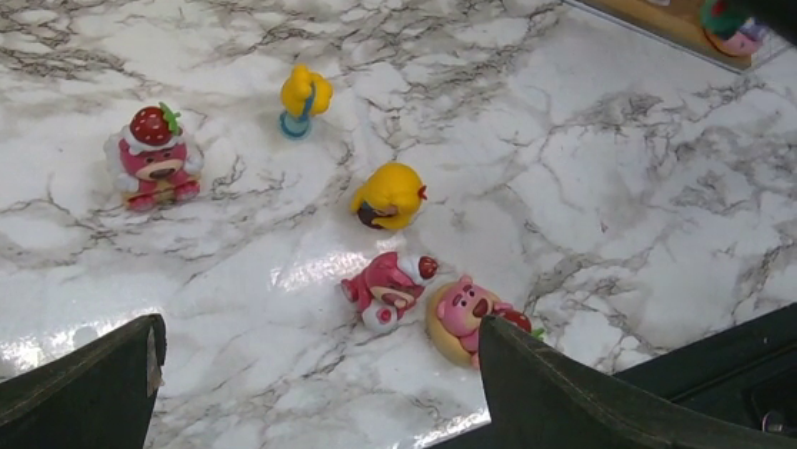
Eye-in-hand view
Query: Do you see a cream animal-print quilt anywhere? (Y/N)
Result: N
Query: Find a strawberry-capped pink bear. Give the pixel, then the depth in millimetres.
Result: [154, 159], 309 mm
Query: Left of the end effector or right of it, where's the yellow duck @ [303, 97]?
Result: From what I can see, left.
